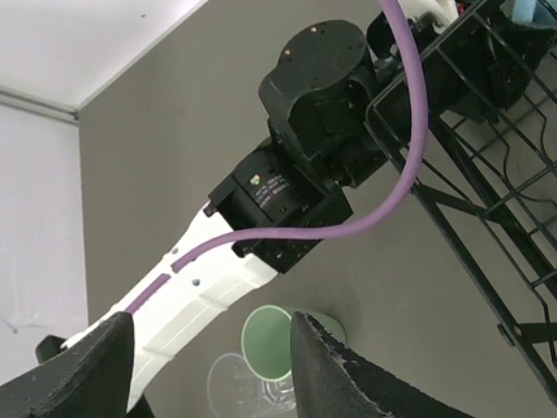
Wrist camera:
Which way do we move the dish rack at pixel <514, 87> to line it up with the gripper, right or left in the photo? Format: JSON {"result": "left"}
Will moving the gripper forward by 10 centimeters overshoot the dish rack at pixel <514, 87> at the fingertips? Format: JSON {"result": false}
